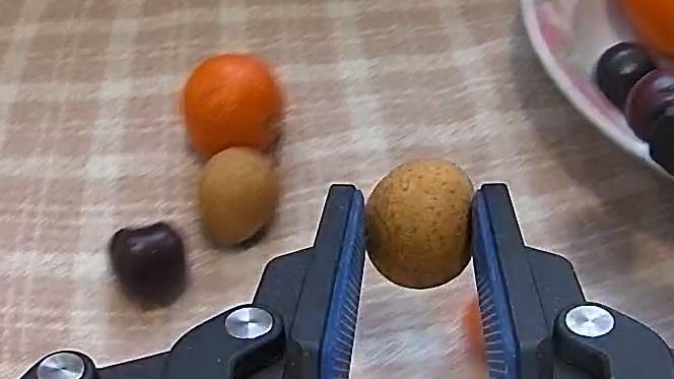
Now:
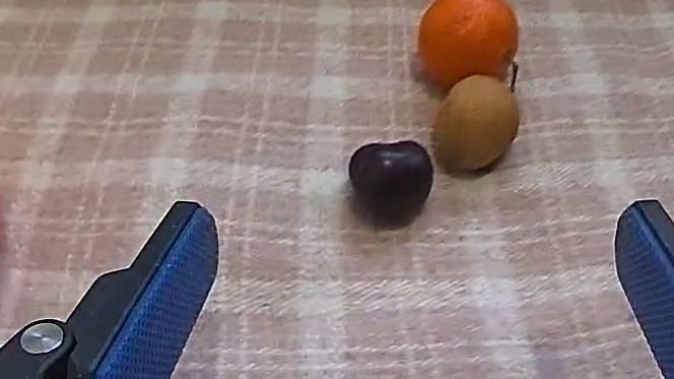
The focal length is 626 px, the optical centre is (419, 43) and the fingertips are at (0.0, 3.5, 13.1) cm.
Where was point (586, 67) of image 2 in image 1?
[368, 120]
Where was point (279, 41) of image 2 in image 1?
[63, 120]
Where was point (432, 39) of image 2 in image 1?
[192, 111]
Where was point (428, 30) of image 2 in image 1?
[189, 102]
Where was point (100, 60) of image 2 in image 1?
out of view
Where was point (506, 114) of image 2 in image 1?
[258, 186]
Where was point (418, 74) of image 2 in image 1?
[189, 146]
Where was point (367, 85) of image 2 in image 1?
[141, 161]
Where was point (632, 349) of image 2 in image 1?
out of view
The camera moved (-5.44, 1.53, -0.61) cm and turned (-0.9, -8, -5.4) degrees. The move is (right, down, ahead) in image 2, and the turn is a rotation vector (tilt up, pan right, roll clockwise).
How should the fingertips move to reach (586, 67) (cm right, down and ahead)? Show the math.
Same point in image 1: (368, 120)
Lens distortion: small
Corrected for the turn = (368, 120) rotated by (0.9, 8, 5.4) degrees = (449, 109)
Disparity in x = 449 - 586 = -137 px
Pixels from centre = 449 - 419 = 30 px
Depth = (focal length * move right - pixels from centre * move ahead) / disparity = (626 * (-5.44) - 30 * (-0.61)) / (-137) = (-3405.44 - (-18.3)) / (-137) = -3387.14 / (-137) = 24.7 cm
Right of the camera = (x - centre x) * depth / focal length = (586 - 419) * 24.7 / 626 = 6.6 cm
Down from the camera = (y - centre y) * depth / focal length = (67 - 43) * 24.7 / 626 = 0.9 cm
From the fingertips = (right, down, depth) - fingertips = (6.6, 0.9, 24.7) - (0.0, 3.5, 13.1) = (6.6, -2.6, 11.6) cm
If I closed now, would that point be between the fingertips? no
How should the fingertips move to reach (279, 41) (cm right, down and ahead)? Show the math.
Same point in image 1: (63, 120)
Lens distortion: too large to triangulate
Estimated depth: about 23.0 cm
Right of the camera = (x - centre x) * depth / focal length = (279 - 419) * 23.0 / 626 = -5.1 cm
Down from the camera = (y - centre y) * depth / focal length = (41 - 43) * 23.0 / 626 = -0.1 cm
From the fingertips = (right, down, depth) - fingertips = (-5.1, -0.1, 23.0) - (0.0, 3.5, 13.1) = (-5.1, -3.6, 9.9) cm
If I closed now, would that point be between the fingertips? no
